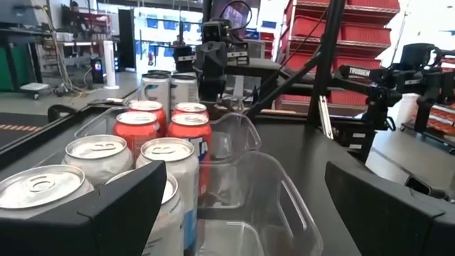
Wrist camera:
How far away is the red soda can at (192,107) from the hand's fingertips? (in cm)

~28.0 centimeters.

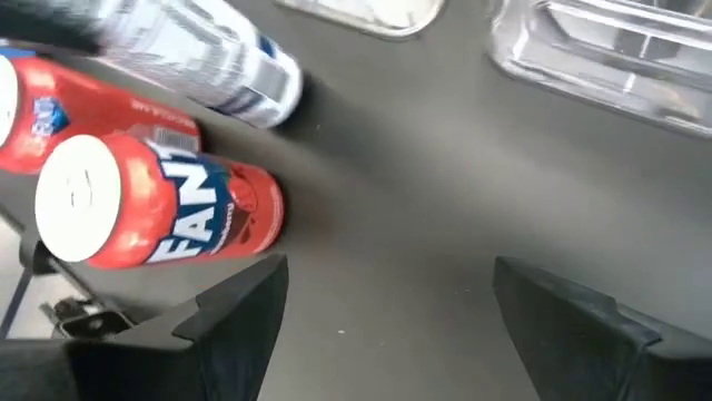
How far away is the red can at (145,202) from the hand's fingertips? (in cm)

~11.7 centimeters.

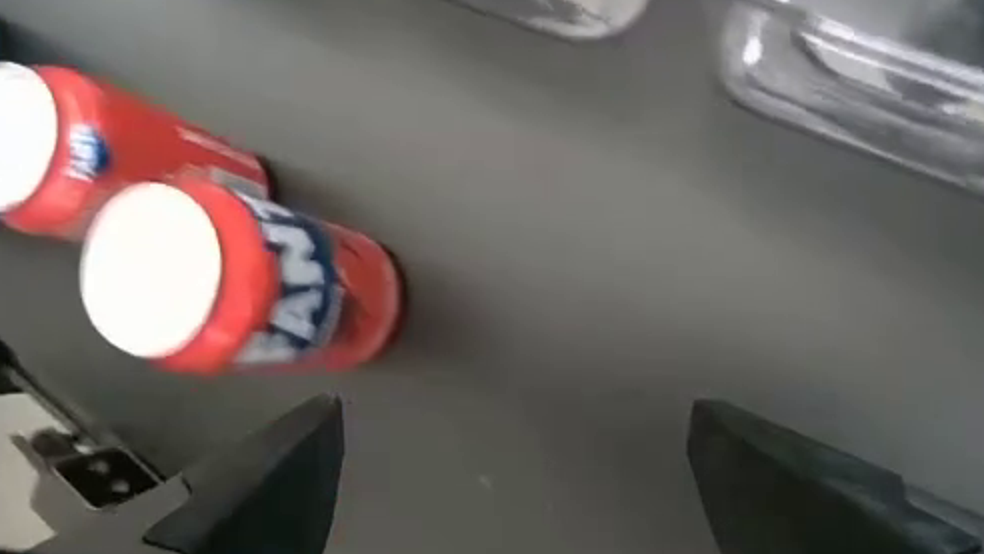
How far away is the red can at (57,139) from the hand's fingertips? (in cm)

~21.0 centimeters.

